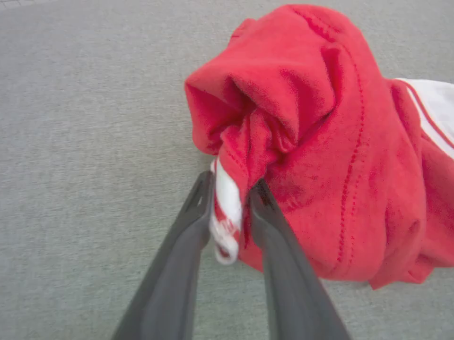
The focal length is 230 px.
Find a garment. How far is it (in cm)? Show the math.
Position in the image: (387, 156)
Endpoints: (332, 278), (368, 48)
Span in pixels = sqrt((368 - 332)^2 + (278 - 48)^2) = 233 px
Actual span: about 10.6 cm
Depth = focal length * actual span / span in pixels = 230 * 10.6 / 233 = 10.5 cm
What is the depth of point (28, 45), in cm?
23.5
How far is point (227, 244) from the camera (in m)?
0.084
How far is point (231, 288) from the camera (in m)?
0.141
